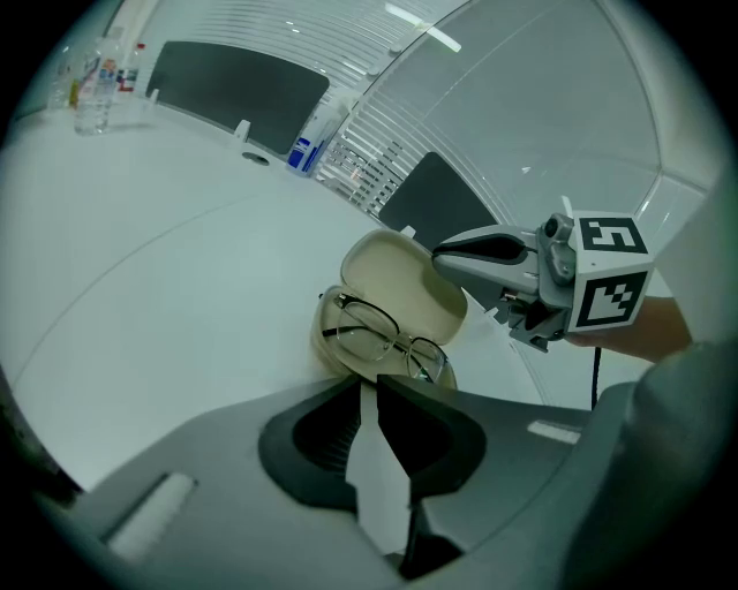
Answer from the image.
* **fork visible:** false
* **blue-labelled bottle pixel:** (301, 153)
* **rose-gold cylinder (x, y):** no rose-gold cylinder in view
